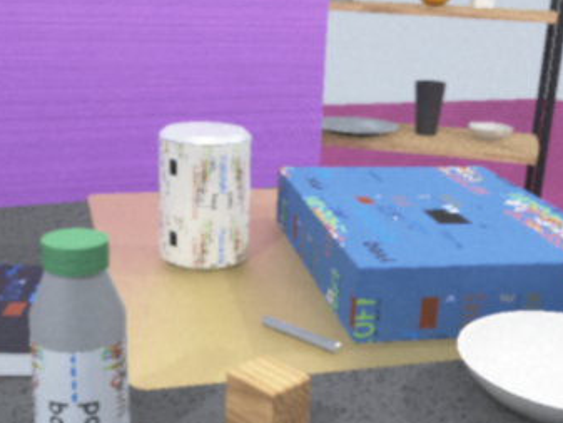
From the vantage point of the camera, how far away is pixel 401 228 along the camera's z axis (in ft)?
2.030

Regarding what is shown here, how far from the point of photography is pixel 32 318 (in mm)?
371

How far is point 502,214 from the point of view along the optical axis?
0.666 m

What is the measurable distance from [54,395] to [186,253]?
0.959 ft

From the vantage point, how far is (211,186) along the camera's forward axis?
0.643 m

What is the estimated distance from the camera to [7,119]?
1111mm

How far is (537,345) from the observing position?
0.527 m

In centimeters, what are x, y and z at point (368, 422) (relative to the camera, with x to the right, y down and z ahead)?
(4.9, 11.7, 45.0)

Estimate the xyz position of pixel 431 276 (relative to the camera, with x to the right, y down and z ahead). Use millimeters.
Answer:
(100, 44, 543)

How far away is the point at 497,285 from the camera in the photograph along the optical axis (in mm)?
554

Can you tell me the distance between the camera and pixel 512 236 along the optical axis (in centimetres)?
61.0

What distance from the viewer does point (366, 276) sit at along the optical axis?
1.751 ft

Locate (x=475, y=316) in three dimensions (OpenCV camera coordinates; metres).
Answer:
(0.133, 0.072, 0.558)
